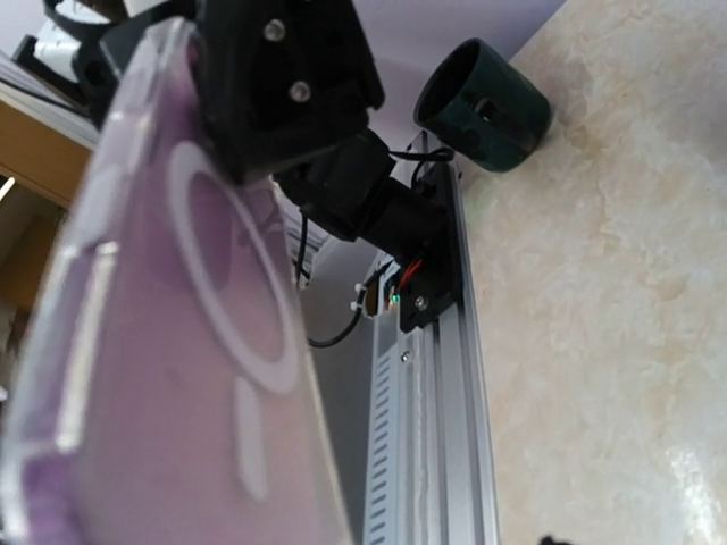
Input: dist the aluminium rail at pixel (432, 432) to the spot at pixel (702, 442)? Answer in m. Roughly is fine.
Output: about 0.20 metres
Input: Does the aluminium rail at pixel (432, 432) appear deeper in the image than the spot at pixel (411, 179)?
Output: no
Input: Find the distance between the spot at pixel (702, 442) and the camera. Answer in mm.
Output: about 227 millimetres
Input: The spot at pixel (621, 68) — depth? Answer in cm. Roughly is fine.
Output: about 41 centimetres
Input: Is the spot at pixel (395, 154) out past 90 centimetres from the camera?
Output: no
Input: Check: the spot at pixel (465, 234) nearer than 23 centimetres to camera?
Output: no
